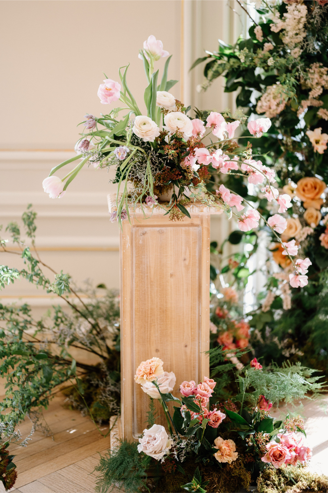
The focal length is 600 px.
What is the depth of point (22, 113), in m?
1.85
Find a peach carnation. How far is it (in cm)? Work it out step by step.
Position in the image: (149, 371)
Endpoints: (135, 380), (162, 361)
Size in the image = sqrt((162 - 135)^2 + (380 - 361)^2) = 33 px
True size: about 7.0 cm
Depth = focal length * true size / size in the image = 600 * 7.0 / 33 = 127.3 cm
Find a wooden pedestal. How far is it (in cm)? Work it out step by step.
Position in the image: (162, 303)
Endpoints: (135, 439), (190, 206)
Size in the image = sqrt((190 - 135)^2 + (439 - 206)^2) = 239 px
True size: about 53.8 cm
Depth = focal length * true size / size in the image = 600 * 53.8 / 239 = 135.1 cm
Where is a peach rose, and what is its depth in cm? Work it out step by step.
Position in the image: (310, 188)
Endpoints: (295, 192), (325, 184)
Size in the image = sqrt((325 - 295)^2 + (192 - 184)^2) = 31 px
True size: about 8.7 cm
Depth = focal length * true size / size in the image = 600 * 8.7 / 31 = 168.4 cm
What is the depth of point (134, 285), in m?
1.33
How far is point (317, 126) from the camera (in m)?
1.67
